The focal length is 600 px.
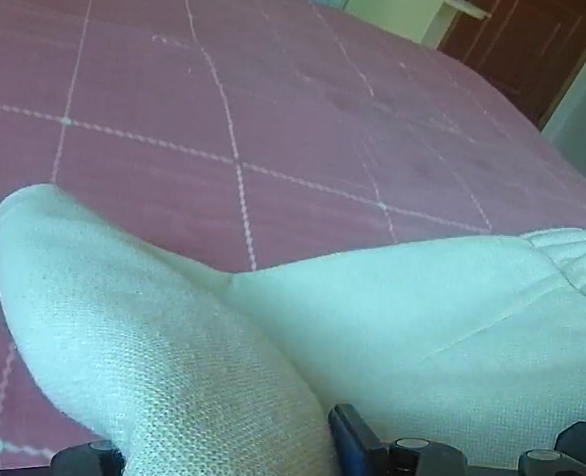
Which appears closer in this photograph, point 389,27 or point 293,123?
point 293,123

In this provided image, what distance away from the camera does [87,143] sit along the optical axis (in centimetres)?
44.7

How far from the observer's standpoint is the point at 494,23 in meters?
2.416

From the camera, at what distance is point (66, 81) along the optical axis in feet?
1.669

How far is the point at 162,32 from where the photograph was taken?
0.722 metres

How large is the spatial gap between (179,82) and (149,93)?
2.17 inches

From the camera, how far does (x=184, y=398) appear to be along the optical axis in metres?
0.115

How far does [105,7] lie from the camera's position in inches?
28.61

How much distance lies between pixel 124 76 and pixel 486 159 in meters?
0.541

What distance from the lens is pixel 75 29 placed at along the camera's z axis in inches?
24.26

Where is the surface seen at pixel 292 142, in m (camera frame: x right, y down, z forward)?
(0.000, -0.096, 0.597)

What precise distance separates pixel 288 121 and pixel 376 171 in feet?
0.353

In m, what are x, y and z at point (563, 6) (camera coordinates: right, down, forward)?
(1.247, -1.069, 2.414)

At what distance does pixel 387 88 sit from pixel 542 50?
6.620ft

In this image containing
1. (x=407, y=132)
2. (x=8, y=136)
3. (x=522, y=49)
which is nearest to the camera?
(x=8, y=136)

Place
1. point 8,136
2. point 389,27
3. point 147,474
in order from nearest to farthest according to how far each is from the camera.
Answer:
point 147,474 < point 8,136 < point 389,27

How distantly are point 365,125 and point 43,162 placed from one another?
432 millimetres

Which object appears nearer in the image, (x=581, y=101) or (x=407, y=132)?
(x=407, y=132)

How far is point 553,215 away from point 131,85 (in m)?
0.587

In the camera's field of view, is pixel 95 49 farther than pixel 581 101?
No

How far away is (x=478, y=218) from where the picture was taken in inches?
26.19

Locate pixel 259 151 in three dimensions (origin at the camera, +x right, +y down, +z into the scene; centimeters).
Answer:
(-3.1, -8.0, 55.1)

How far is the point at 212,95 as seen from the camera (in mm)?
608
